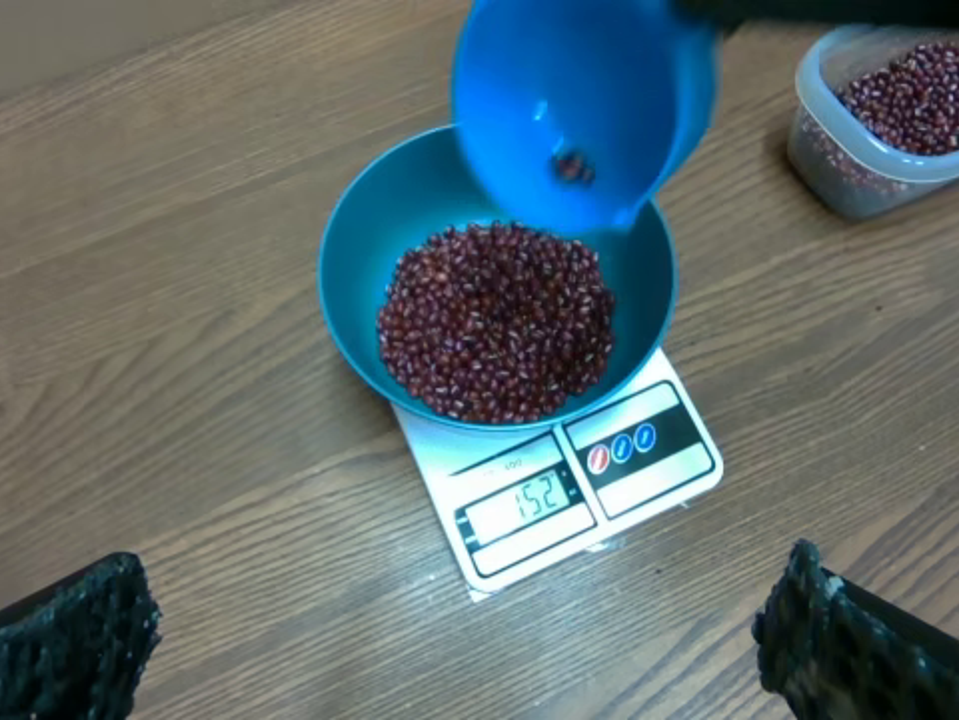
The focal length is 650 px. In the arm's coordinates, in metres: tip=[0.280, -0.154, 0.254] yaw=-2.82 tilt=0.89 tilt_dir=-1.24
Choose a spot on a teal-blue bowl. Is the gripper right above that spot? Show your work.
Teal-blue bowl: pixel (416, 193)
Going straight down, the gripper lands at: (468, 643)
Error right in the image: about -0.030 m
Error up in the image: about 0.224 m
Image right, in the arm's axes = (cos(yaw), sin(yaw)) = (cos(-2.82), sin(-2.82)) = (-0.949, -0.316)
Image up, in the arm's axes = (-sin(yaw), cos(yaw)) = (0.316, -0.949)
Move = error right * image right + error up * image up = -0.030 * (-0.949, -0.316) + 0.224 * (0.316, -0.949) = (0.099, -0.203) m
New position = tip + move = (0.280, -0.154) + (0.099, -0.203) = (0.379, -0.357) m
Length of the move = sqrt(0.099^2 + (-0.203)^2) = 0.226 m
Lined up (within 0.02 m)? 0.226 >= 0.02, so no
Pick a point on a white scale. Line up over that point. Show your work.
White scale: pixel (540, 491)
Going straight down, the gripper lands at: (468, 643)
Error right in the image: about 0.037 m
Error up in the image: about 0.074 m
Image right, in the arm's axes = (cos(yaw), sin(yaw)) = (cos(-2.82), sin(-2.82)) = (-0.949, -0.316)
Image up, in the arm's axes = (-sin(yaw), cos(yaw)) = (0.316, -0.949)
Move = error right * image right + error up * image up = 0.037 * (-0.949, -0.316) + 0.074 * (0.316, -0.949) = (-0.012, -0.082) m
New position = tip + move = (0.280, -0.154) + (-0.012, -0.082) = (0.268, -0.236) m
Length of the move = sqrt((-0.012)^2 + (-0.082)^2) = 0.083 m
Lined up already (within 0.02 m)? 0.083 >= 0.02, so no
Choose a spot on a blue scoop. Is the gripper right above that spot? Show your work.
Blue scoop: pixel (584, 73)
Going straight down, the gripper lands at: (468, 643)
Error right in the image: about 0.037 m
Error up in the image: about 0.166 m
Image right, in the arm's axes = (cos(yaw), sin(yaw)) = (cos(-2.82), sin(-2.82)) = (-0.949, -0.316)
Image up, in the arm's axes = (-sin(yaw), cos(yaw)) = (0.316, -0.949)
Move = error right * image right + error up * image up = 0.037 * (-0.949, -0.316) + 0.166 * (0.316, -0.949) = (0.017, -0.169) m
New position = tip + move = (0.280, -0.154) + (0.017, -0.169) = (0.297, -0.323) m
Length of the move = sqrt(0.017^2 + (-0.169)^2) = 0.170 m
Lined up (within 0.02 m)? 0.170 >= 0.02, so no
